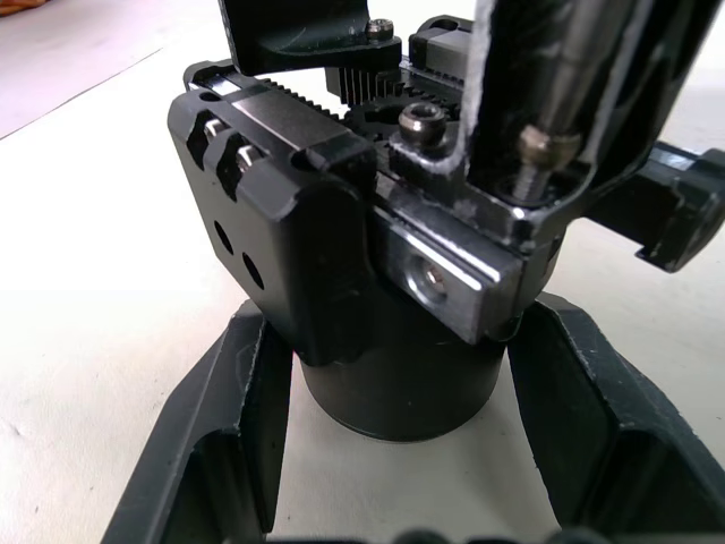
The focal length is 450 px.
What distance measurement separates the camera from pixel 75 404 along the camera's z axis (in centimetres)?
11.0

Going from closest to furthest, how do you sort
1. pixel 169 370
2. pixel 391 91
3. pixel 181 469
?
pixel 181 469 → pixel 391 91 → pixel 169 370

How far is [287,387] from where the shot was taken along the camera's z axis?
84mm

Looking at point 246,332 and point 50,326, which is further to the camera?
point 50,326

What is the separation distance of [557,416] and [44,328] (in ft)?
0.449

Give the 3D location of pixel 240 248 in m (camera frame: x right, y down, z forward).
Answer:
(-0.018, -0.003, 0.067)

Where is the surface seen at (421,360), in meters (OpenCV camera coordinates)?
(0.010, 0.015, 0.075)

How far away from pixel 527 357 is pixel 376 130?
0.157 ft

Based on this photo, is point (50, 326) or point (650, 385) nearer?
point (650, 385)

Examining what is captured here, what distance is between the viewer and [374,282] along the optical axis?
0.206ft

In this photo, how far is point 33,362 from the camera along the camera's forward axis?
0.395ft

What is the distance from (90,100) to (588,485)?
0.289 metres

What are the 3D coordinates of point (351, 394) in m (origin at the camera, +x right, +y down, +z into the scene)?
(-0.002, 0.023, 0.084)

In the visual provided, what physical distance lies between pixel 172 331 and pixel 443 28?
99 millimetres

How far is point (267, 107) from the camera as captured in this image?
0.223 ft

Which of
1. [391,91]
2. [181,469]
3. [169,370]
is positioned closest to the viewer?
[181,469]

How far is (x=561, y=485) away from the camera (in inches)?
2.72

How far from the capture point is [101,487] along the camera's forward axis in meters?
0.094

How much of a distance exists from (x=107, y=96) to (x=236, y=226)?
24.1 centimetres

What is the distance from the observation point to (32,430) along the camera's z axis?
106 mm

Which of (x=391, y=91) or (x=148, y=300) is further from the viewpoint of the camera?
(x=148, y=300)

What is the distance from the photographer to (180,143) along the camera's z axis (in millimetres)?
72
